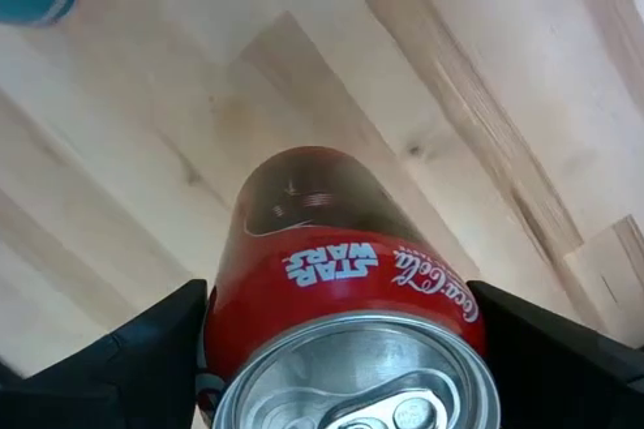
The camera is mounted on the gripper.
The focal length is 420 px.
Q1. Under 2cm from my fingertips to the Coke can at (346, 384)? True or false?
A1. false

